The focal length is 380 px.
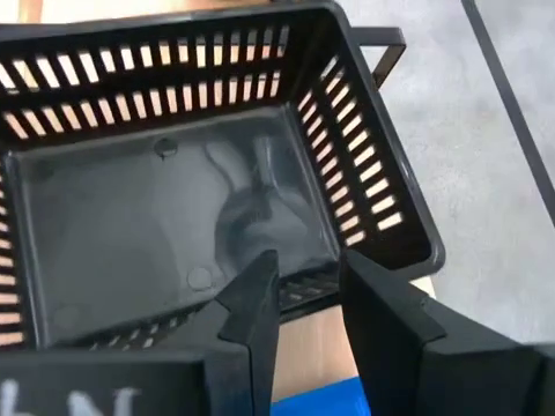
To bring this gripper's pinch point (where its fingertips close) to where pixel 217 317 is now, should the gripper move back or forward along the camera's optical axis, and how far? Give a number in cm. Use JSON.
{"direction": "back", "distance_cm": 4.1}

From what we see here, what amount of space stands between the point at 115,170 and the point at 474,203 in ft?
3.55

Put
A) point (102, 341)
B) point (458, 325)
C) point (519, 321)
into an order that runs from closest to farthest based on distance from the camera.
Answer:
point (458, 325) < point (102, 341) < point (519, 321)

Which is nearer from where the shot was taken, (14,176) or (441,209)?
(14,176)

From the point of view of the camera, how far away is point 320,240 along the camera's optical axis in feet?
1.10

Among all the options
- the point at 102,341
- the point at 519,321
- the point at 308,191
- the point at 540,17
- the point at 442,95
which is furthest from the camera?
the point at 540,17

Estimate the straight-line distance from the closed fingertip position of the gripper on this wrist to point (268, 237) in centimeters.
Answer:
21.9

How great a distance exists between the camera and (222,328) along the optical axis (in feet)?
0.21

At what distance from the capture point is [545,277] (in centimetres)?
108.5

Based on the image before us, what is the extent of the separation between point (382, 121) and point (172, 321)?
211mm

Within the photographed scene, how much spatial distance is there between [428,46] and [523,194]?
0.58 metres

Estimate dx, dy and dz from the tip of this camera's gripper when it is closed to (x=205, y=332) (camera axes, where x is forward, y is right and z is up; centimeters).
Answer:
(-4.7, -2.3, -0.2)

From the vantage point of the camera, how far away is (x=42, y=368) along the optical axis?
0.112 feet

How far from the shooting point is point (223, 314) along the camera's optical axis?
0.07 m

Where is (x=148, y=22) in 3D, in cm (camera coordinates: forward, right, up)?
(22.8, -7.9, 11.3)

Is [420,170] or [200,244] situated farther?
[420,170]

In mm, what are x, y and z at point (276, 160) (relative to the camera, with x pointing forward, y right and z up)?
(349, -1, 44)

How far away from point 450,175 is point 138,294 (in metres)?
1.07

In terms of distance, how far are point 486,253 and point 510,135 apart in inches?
17.24

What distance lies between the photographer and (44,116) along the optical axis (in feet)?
0.91

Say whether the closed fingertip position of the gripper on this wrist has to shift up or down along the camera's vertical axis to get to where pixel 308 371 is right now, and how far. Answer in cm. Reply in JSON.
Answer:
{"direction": "down", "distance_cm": 11.3}

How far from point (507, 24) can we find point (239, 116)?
1.52 metres

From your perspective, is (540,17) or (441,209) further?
(540,17)

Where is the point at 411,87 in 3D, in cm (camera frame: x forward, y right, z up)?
(121.5, 43.2, 39.1)

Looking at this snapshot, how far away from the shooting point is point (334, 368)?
308 mm

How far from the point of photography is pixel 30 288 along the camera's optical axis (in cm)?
27.8

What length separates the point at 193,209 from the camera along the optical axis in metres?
0.32
